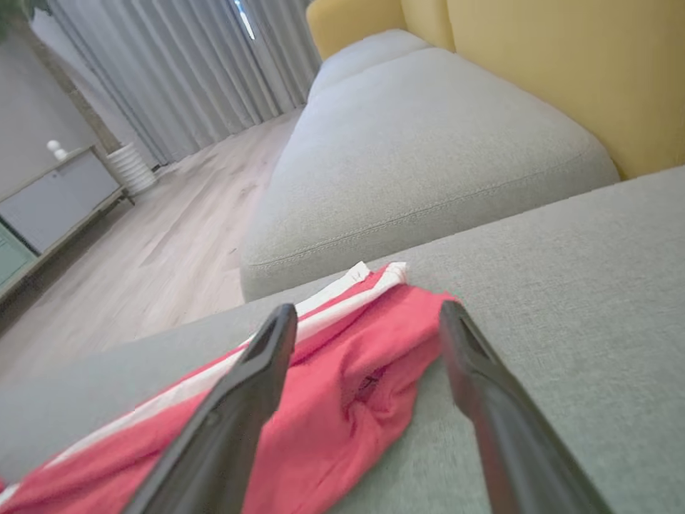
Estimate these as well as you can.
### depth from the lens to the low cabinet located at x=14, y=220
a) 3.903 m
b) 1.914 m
b) 1.914 m

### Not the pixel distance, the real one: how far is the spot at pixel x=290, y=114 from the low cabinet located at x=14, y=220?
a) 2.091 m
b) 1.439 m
a) 2.091 m

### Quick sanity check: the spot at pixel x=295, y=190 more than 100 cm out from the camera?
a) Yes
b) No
b) No

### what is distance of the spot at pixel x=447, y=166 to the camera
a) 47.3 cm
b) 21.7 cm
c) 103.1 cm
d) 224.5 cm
a) 47.3 cm

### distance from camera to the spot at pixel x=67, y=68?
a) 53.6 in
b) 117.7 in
b) 117.7 in

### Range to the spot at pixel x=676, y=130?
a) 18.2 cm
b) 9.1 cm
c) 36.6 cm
c) 36.6 cm

